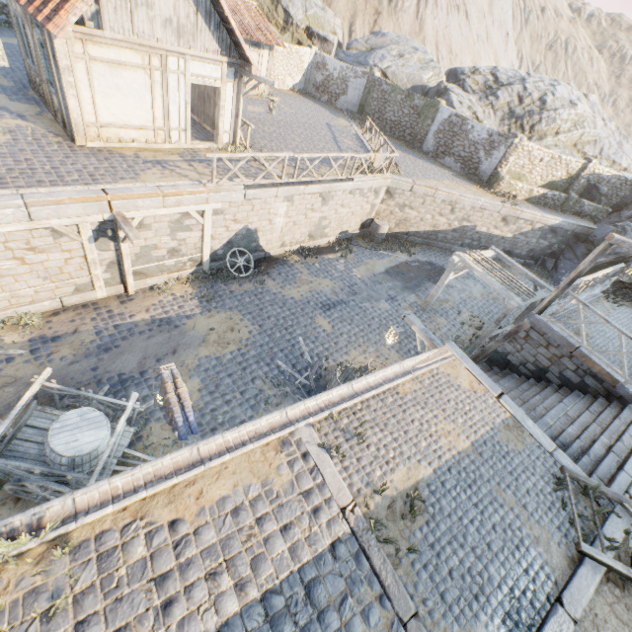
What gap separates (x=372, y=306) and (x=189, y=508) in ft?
36.2

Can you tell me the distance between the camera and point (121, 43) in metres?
9.40

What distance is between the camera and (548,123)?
24516 mm

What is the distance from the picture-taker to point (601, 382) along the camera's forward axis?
9.46 metres

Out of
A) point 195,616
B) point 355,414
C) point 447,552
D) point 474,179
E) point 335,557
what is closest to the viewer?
point 195,616

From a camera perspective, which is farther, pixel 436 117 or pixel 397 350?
pixel 436 117

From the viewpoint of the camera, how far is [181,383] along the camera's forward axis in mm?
5672

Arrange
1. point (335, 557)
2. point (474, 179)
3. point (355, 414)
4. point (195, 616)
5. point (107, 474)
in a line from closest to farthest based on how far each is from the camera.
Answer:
point (195, 616) < point (335, 557) < point (355, 414) < point (107, 474) < point (474, 179)

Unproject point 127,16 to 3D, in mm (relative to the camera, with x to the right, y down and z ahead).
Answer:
(-5400, -8603, 9070)

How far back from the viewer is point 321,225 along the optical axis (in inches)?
616

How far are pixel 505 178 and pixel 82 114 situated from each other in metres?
21.8

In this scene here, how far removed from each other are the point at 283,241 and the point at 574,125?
2792cm

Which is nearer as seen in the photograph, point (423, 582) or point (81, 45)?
point (423, 582)

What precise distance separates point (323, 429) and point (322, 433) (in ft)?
0.26

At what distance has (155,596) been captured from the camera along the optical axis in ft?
11.6

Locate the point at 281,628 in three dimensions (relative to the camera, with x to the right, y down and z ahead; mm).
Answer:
(-391, 3591, 3631)

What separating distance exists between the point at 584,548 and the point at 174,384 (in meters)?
7.32

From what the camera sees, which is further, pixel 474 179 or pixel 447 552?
pixel 474 179

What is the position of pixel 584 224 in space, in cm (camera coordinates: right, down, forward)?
(1743, -594, 2055)

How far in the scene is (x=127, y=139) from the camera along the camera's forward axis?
36.4ft

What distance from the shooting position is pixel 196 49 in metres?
10.6

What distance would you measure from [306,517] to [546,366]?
395 inches

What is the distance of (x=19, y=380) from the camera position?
788 cm
